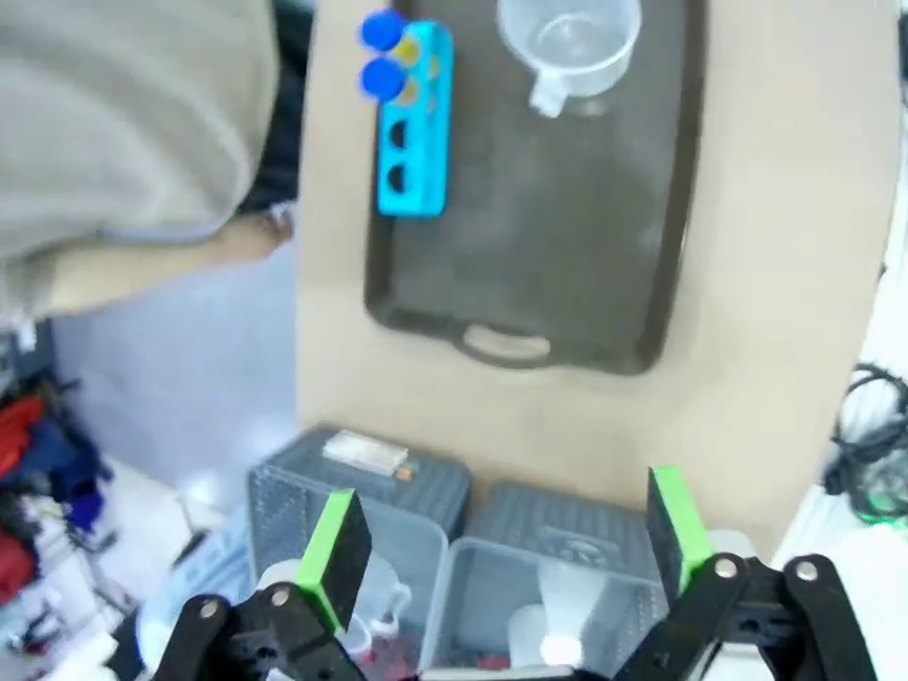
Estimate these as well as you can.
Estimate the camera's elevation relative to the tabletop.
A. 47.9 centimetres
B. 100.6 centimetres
A

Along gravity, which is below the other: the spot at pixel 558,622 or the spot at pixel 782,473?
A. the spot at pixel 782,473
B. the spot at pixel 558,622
A

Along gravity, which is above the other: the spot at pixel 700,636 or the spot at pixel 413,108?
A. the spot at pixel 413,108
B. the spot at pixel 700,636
B

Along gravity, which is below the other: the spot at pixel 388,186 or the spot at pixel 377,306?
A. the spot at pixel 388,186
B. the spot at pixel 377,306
B

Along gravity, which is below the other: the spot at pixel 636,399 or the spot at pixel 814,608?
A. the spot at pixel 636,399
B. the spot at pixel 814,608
A

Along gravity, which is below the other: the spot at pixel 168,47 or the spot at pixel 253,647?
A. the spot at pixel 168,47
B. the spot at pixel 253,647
A

